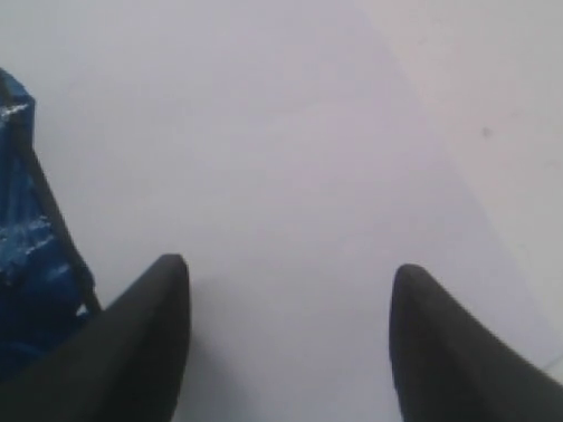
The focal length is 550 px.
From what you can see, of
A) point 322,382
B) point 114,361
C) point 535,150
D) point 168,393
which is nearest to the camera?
point 114,361

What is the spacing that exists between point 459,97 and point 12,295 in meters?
0.13

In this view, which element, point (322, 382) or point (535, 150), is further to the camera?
point (535, 150)

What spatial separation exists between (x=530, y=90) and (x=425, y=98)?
3.3 cm

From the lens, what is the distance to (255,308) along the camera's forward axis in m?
0.14

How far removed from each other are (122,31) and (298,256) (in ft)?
0.26

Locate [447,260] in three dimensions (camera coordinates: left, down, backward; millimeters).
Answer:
(-44, 13, -145)

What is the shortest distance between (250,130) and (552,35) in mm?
101

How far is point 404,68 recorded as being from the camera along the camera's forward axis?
0.16 meters

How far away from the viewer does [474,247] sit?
14.6 centimetres

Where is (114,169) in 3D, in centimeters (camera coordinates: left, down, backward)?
(4.3, -1.1, -14.2)

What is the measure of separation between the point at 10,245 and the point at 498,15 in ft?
0.50

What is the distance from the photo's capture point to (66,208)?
5.43 inches

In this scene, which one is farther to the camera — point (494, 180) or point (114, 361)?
point (494, 180)

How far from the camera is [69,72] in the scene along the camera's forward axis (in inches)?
5.83

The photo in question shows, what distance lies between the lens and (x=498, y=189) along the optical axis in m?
0.15

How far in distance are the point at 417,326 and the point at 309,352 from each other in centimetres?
4.1

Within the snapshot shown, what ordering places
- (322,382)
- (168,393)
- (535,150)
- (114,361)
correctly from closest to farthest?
(114,361)
(168,393)
(322,382)
(535,150)

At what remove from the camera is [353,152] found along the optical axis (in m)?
0.15

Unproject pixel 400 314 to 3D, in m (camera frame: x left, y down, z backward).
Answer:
(-0.024, 0.021, -0.112)

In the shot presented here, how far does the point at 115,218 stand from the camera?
0.14 m

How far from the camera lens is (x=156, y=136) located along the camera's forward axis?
5.73 inches

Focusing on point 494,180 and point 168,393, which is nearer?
point 168,393
